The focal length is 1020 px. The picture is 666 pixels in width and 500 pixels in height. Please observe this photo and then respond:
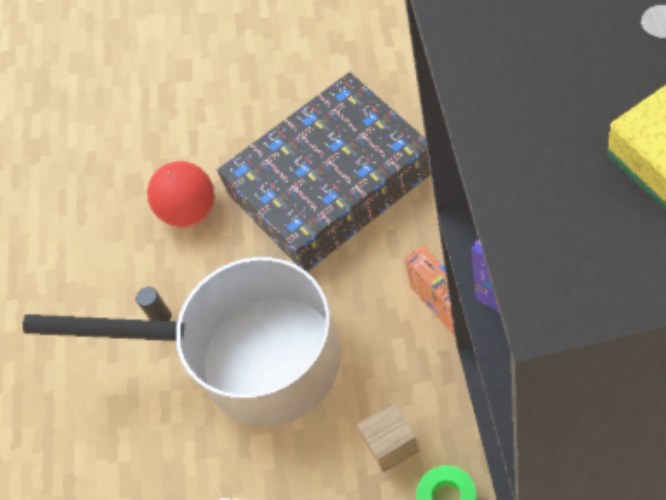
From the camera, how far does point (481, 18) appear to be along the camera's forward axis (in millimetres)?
619

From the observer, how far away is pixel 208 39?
1.473m

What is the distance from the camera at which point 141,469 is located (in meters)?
1.162

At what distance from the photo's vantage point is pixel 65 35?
4.990ft

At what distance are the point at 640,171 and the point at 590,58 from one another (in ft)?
0.305

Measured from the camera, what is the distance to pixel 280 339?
1.210 meters

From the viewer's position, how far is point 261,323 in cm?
122.5

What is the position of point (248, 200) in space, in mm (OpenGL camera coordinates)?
(-101, 60, -1252)

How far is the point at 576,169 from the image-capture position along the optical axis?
0.554 meters

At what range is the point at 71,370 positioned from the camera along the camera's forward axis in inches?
48.88

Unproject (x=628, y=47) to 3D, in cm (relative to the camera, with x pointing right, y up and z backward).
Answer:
(17.3, 11.8, -59.0)

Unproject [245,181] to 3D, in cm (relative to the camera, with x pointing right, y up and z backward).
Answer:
(-10.7, 8.4, -126.7)

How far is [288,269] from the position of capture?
3.821 feet
